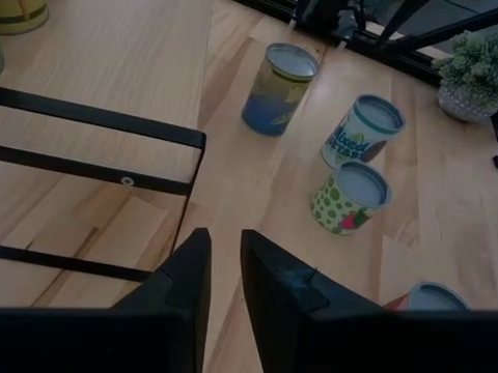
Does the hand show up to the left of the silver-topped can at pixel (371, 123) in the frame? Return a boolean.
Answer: True
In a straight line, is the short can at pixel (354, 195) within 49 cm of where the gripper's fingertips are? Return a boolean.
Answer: True
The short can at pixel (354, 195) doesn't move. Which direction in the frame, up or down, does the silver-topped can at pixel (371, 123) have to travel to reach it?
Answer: Down.
